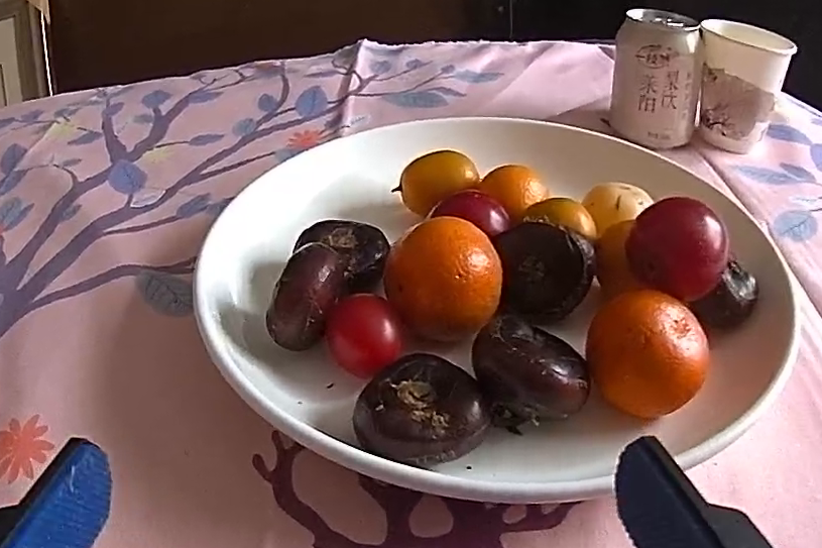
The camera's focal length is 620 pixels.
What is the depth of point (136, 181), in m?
0.397
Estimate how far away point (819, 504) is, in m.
0.169
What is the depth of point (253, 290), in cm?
26.5
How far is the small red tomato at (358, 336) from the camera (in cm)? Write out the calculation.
Actual size ≈ 2.6 cm
Edge pixels: (331, 354), (393, 314)
Size in pixels = √((393 - 331)² + (354 - 314)²) = 74 px
Depth = focal length · actual size / size in pixels = 620 · 2.6 / 74 = 21.8 cm
